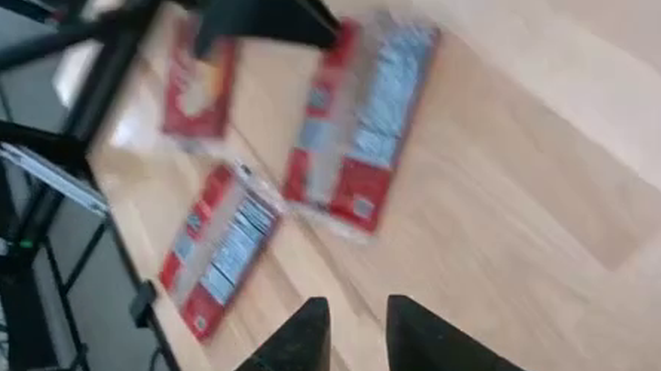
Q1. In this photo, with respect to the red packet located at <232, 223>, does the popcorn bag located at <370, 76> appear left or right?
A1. right

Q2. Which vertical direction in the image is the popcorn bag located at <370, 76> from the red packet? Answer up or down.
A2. up

